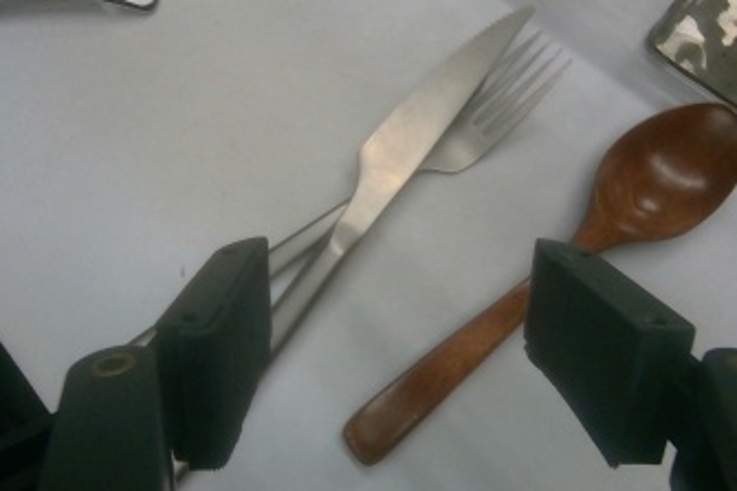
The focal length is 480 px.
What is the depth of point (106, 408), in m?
0.06
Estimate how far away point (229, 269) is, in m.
0.09
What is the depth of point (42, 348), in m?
0.16
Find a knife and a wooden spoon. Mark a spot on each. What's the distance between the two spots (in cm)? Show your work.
Knife: pixel (405, 135), depth ≈ 17.8 cm
Wooden spoon: pixel (672, 166), depth ≈ 17.1 cm
Gap in the image plane ≈ 9.6 cm
Depth gap = 17.8 - 17.1 = 0.7 cm
Total distance = √(gap in the image plane² + depth gap²) = √(9.6² + 0.7²) = 9.6 cm
